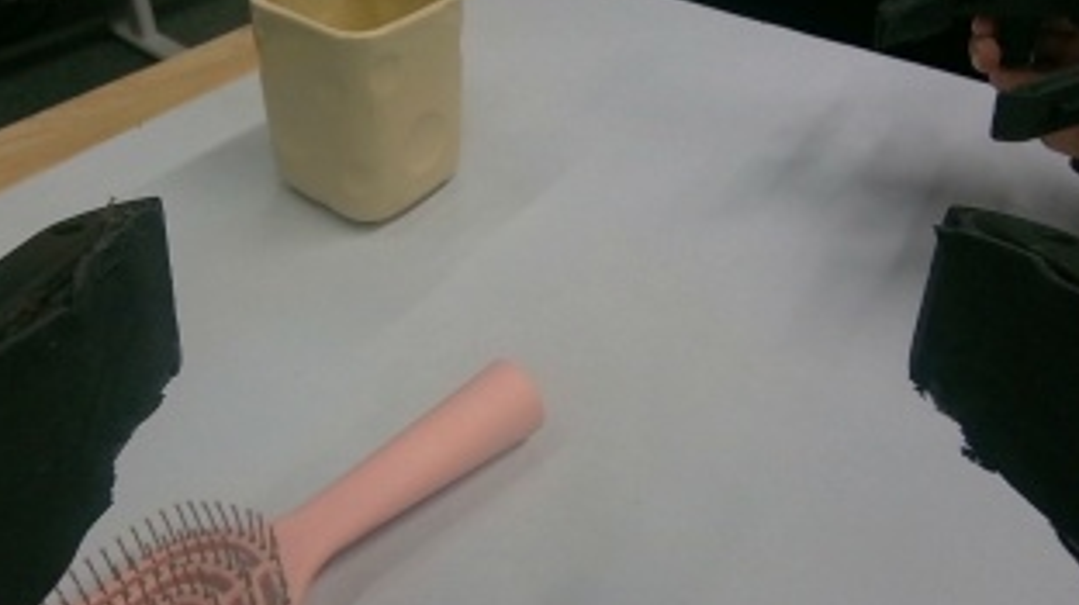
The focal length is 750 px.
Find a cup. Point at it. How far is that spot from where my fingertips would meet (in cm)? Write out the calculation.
Where the fingertips would meet: pixel (537, 250), depth ~ 11.4 cm
Cup: pixel (395, 39), depth ~ 33.3 cm
Ahead = object depth - fingertip depth = 33.3 - 11.4 = 21.9 cm
Right of the fingertips ~ -4.4 cm
Down from the fingertips ~ -7.9 cm
Straight-line distance = sqrt(ahead**2 + right**2 + down**2) = sqrt(21.9**2 + (-4.4)**2 + (-7.9)**2) = 23.7 cm
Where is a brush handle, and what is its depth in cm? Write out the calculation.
Location: (485, 416)
Edges: (283, 564), (532, 383)
Apparent size = sqrt((532 - 283)**2 + (564 - 383)**2) = 308 px
Real size ~ 10.3 cm
Distance = focal length * real size / apparent size = 750 * 10.3 / 308 = 25.1 cm
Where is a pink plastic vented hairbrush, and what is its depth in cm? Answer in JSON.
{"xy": [212, 558], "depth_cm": 22.7}
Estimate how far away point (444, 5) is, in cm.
35.1
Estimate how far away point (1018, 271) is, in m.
0.07
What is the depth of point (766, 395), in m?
0.31
